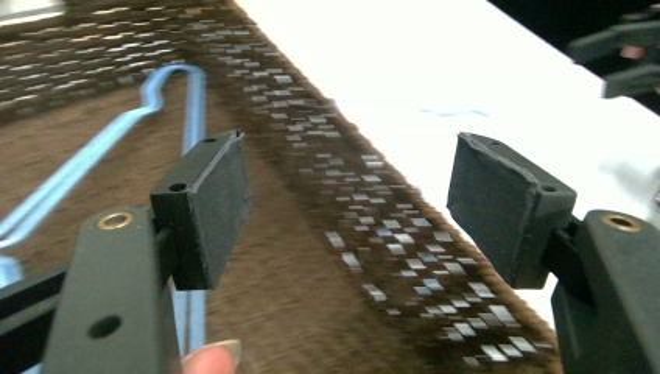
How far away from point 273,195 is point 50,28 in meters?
0.21

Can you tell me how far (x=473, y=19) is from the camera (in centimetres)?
55.8

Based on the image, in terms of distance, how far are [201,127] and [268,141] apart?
7.4cm

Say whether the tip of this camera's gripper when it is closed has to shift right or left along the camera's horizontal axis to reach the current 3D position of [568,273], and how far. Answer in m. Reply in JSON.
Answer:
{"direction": "right", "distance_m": 0.048}

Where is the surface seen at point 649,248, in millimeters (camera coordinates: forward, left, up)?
(64, -61, -12)

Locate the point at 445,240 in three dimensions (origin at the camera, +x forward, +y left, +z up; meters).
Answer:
(0.167, -0.057, -0.027)

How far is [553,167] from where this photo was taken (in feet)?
1.30

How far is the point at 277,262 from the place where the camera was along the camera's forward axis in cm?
25.7

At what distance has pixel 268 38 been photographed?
0.709 feet

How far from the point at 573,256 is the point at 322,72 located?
0.36 metres

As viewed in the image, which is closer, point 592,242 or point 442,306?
point 592,242

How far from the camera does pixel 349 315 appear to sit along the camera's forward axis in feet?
0.81

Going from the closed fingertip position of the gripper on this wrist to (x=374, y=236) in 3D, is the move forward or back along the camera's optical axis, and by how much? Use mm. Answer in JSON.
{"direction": "forward", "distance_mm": 109}

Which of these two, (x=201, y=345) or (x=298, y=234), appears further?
(x=298, y=234)

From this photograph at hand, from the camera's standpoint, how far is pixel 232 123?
31.9 cm

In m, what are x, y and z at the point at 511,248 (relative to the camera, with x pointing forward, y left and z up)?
(0.086, -0.046, -0.016)

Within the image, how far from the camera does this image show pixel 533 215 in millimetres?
78

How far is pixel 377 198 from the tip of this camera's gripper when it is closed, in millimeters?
93

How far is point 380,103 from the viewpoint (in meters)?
0.39

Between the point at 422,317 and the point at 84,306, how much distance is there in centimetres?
19.8

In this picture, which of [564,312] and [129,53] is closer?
[564,312]

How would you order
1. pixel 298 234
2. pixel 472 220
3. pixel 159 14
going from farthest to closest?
1. pixel 159 14
2. pixel 298 234
3. pixel 472 220

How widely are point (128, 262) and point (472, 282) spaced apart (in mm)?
152

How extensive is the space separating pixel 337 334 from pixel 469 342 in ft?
0.30

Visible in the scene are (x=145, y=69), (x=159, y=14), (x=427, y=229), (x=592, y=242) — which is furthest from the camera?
(x=145, y=69)

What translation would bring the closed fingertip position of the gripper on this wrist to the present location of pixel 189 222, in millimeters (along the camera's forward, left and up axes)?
(-30, 37, -13)

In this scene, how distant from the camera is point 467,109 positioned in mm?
420
